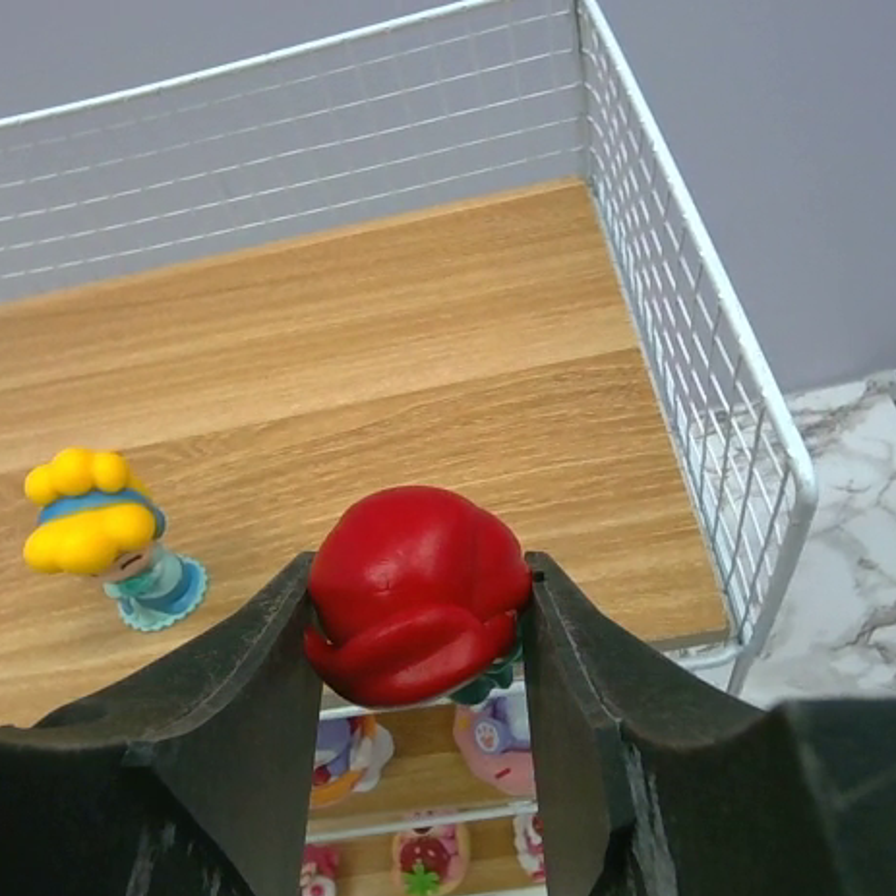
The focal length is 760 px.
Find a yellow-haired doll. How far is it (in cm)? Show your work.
Position in the image: (99, 521)
Endpoints: (69, 572), (158, 507)
Size in the image = √((158 - 69)² + (572 - 507)²) = 110 px
Physical size ≈ 2.5 cm
Distance from the camera = focal length × physical size / size in the image = 760 × 2.5 / 110 = 17.3 cm
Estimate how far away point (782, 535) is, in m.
0.14
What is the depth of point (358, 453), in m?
0.23
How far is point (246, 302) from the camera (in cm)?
28.4
